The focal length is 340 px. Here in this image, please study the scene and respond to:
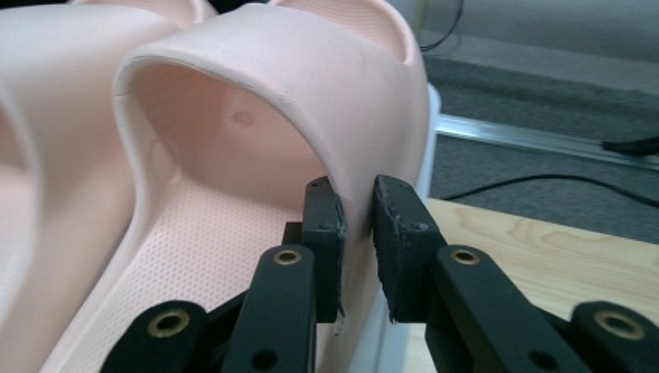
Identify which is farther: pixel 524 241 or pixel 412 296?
pixel 524 241

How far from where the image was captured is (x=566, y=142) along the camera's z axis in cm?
113.9

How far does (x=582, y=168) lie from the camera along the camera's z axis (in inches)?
42.66

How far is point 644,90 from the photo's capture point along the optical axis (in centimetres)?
123.5

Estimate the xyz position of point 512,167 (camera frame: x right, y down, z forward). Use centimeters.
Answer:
(60.1, -6.2, 110.3)

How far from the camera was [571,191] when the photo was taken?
1043 mm

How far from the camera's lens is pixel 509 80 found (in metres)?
1.30

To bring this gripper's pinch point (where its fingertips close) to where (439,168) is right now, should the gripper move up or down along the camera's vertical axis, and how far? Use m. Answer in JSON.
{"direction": "up", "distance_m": 0.064}

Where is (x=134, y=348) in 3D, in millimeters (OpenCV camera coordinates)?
(-29, 25, 51)

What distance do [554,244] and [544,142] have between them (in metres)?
1.00

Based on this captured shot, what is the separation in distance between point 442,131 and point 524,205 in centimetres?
36.1

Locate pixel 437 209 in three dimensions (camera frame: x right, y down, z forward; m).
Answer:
(0.109, 0.023, 0.339)

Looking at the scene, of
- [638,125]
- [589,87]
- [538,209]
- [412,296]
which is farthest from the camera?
[589,87]

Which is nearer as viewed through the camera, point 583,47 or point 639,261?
point 639,261

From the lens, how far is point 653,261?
301 millimetres

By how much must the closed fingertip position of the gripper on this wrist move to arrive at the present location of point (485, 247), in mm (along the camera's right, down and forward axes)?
(139, 52, 204)

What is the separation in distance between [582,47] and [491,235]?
1.39 m

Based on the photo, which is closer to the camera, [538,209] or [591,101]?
[538,209]

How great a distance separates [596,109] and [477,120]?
43.0cm

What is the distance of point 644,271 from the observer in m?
0.30

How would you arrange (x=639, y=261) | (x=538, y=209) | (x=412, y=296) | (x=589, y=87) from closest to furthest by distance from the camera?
(x=412, y=296) < (x=639, y=261) < (x=538, y=209) < (x=589, y=87)

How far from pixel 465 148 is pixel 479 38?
556mm

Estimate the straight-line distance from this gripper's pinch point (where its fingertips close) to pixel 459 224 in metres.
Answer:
0.25

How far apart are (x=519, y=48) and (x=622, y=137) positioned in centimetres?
51.0

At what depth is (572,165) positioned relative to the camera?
3.583ft

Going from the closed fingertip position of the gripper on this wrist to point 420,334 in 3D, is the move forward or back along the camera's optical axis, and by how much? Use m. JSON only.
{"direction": "forward", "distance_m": 0.167}

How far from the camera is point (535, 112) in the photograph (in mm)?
1212
